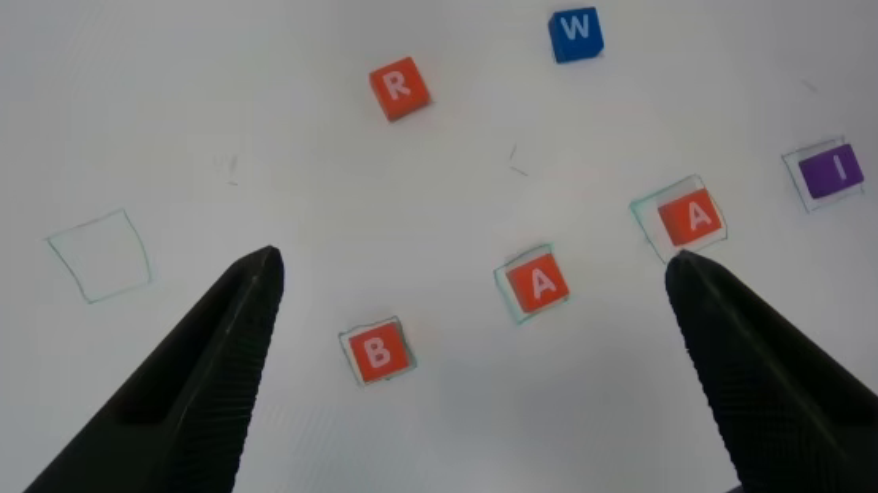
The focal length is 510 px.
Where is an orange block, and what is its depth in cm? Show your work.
Pixel: (688, 214)
Edges: (666, 228), (713, 207)
Span in the image = √((713 - 666)² + (228 - 207)²) = 51 px
Real span ≈ 3.3 cm
Depth = focal length × real span / span in the image = 510 × 3.3 / 51 = 33.0 cm
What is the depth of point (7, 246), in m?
0.311
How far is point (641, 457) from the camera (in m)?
0.340
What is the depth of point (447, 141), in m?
0.342
